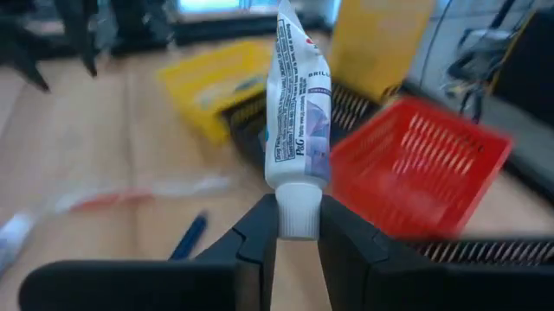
Prompt: How far away from the viewer does the tube located at [297, 102] sit (mm)? Number only.
Response: 106

Prompt: How far away from the viewer does the surface at [550, 83] sit (mm)? Number only.
Response: 1642

Prompt: How far away from the viewer does the surface at [103, 24] sit (mm)? Number only.
Response: 480

